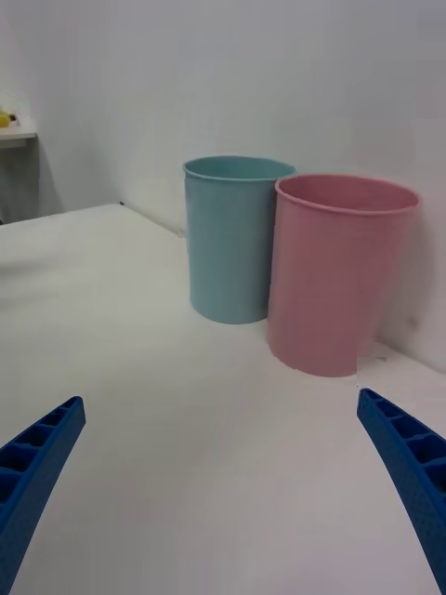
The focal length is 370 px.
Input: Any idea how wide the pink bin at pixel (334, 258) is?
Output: 5.5 inches wide.
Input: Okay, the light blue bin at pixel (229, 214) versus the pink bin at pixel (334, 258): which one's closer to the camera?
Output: The pink bin is nearer the lens.
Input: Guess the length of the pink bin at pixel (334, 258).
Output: About 10.4 inches, I think.
